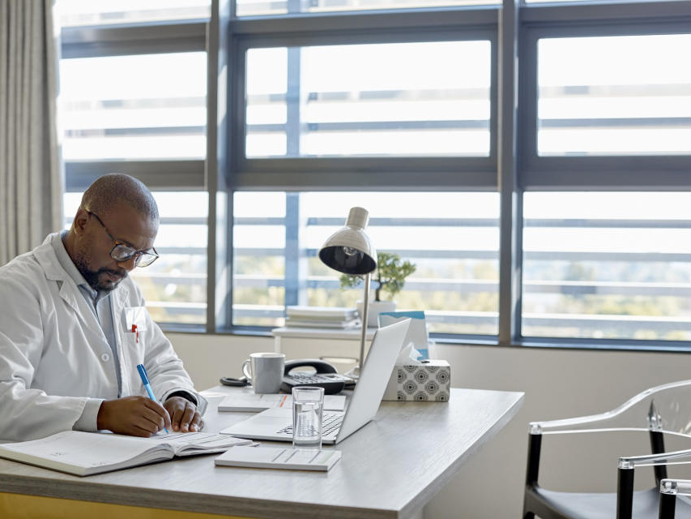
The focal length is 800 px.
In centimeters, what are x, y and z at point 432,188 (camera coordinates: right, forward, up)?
(42, 384, 34)

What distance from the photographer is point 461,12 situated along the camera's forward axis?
374 centimetres

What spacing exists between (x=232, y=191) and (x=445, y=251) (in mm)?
1127

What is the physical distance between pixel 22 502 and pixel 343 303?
2.64m

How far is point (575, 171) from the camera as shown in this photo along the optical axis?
365 centimetres

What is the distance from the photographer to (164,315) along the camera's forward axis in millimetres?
4128

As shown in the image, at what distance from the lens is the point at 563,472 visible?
345 cm

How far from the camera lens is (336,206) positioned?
3.96 meters

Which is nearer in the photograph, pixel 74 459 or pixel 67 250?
pixel 74 459

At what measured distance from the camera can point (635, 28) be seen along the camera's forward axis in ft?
11.9

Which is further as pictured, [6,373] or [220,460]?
[6,373]

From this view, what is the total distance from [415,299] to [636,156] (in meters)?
1.19

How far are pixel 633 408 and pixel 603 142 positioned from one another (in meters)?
1.60

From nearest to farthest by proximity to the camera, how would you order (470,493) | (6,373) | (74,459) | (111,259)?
(74,459) < (6,373) < (111,259) < (470,493)

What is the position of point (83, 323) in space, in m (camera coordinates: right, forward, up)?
(-0.68, 2.05, -0.17)

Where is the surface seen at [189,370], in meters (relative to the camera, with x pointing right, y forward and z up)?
(-0.76, 3.88, -0.54)

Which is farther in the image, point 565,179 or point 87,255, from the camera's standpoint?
point 565,179

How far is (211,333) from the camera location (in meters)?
3.89

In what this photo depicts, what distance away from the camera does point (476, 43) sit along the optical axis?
381cm

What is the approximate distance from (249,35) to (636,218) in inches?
81.7

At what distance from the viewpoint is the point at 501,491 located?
11.5 feet

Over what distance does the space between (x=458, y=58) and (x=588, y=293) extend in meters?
1.26

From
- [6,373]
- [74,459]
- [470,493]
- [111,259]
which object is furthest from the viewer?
[470,493]
